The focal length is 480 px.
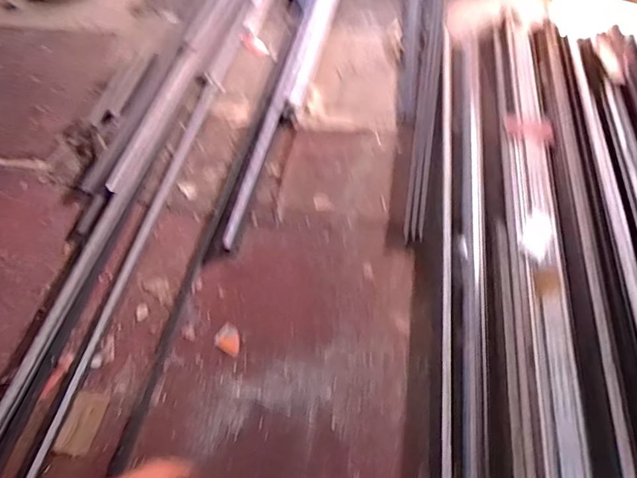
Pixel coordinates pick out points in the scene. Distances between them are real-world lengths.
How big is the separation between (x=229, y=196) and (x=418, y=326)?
948mm

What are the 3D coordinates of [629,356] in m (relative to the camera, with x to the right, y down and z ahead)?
(1.032, 0.390, 1.590)

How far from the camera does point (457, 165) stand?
218.4cm

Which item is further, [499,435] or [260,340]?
[260,340]

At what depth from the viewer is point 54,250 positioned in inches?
78.25

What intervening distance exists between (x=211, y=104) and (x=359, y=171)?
0.851 meters

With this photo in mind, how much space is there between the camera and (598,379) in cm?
154.3

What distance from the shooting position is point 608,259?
1.886m

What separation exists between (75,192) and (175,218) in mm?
491

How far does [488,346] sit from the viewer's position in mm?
1666

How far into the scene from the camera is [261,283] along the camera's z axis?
6.188ft

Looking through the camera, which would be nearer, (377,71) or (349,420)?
(349,420)

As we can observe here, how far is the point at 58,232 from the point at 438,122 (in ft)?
5.962

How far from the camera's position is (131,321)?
1.787 metres

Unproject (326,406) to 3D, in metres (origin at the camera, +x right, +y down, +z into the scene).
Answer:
(0.026, 0.563, 1.615)

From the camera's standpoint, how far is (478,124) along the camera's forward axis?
7.635 ft

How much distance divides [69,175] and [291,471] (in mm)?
1613

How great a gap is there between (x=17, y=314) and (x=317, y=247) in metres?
1.185

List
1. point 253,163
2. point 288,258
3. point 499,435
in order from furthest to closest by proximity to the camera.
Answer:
point 253,163 → point 288,258 → point 499,435

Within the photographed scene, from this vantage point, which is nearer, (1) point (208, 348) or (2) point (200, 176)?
(1) point (208, 348)

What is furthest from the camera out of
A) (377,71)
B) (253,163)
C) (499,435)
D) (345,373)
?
(377,71)

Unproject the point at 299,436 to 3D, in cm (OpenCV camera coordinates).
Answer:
(-6.1, 64.3, 155.8)

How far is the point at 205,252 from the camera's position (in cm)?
193.3
